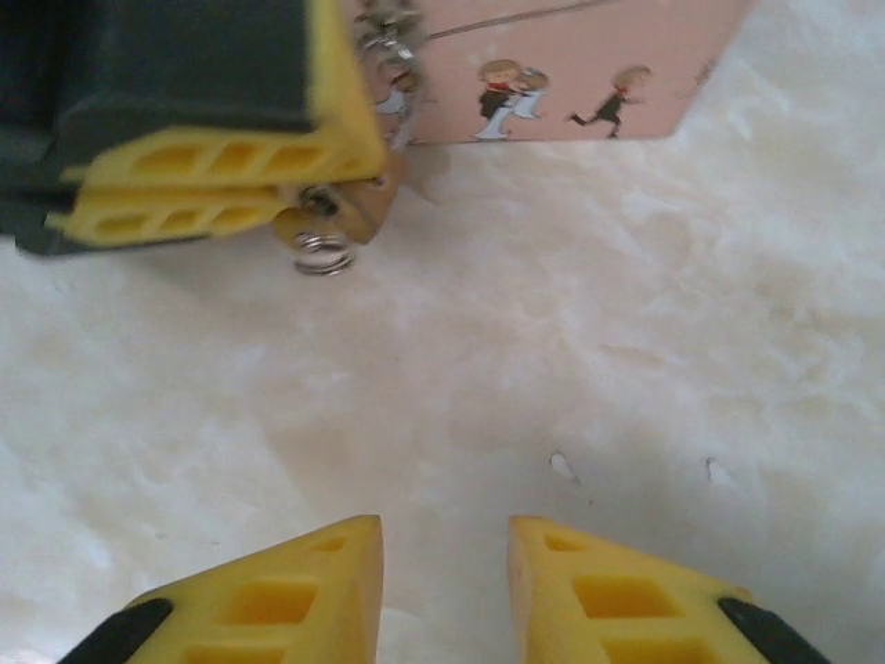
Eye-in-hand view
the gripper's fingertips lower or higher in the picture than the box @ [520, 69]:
lower
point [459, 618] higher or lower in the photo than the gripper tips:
lower
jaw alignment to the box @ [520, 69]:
right 2.6 centimetres / up 7.4 centimetres
